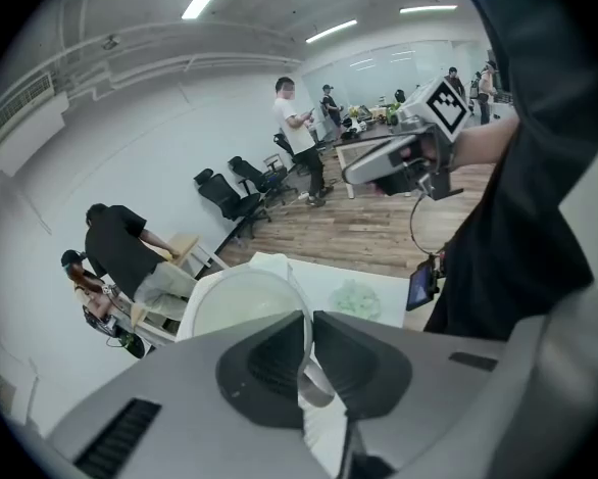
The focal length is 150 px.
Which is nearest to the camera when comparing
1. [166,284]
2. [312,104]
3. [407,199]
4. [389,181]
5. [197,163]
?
[389,181]

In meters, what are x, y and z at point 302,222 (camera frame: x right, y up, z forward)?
(0.049, 0.242, 2.124)

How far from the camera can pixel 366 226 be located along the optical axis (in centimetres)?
160.5

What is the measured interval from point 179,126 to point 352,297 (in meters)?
2.979

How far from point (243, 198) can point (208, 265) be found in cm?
121.5

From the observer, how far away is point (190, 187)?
198.3 centimetres

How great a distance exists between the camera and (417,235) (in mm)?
1254

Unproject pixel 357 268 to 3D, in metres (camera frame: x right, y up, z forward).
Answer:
(0.535, -0.264, 1.341)

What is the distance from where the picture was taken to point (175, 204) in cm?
183.4

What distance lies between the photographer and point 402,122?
0.524 feet

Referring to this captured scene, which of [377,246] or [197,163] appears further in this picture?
[197,163]

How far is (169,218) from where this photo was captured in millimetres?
1794

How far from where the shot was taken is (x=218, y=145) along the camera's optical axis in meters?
2.235

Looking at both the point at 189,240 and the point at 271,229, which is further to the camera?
the point at 271,229

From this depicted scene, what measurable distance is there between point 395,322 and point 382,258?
43.52 inches

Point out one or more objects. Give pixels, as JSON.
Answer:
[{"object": "cup", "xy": [244, 302]}]

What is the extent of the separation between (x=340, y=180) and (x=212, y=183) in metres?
2.075

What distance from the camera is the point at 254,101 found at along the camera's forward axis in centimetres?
262.9
